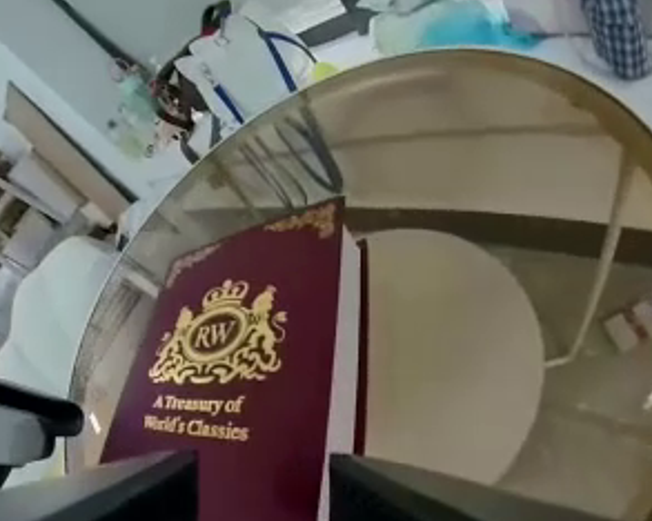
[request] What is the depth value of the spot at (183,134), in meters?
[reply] 0.924 m or so.
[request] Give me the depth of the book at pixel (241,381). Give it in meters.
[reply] Looks like 0.148 m.
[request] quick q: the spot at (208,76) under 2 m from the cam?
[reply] yes
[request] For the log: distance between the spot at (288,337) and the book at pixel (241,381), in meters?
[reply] It's about 0.031 m.
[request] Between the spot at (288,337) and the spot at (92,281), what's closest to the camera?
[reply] Going with the spot at (288,337).
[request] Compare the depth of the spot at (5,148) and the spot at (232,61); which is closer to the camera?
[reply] The spot at (232,61) sits closer.
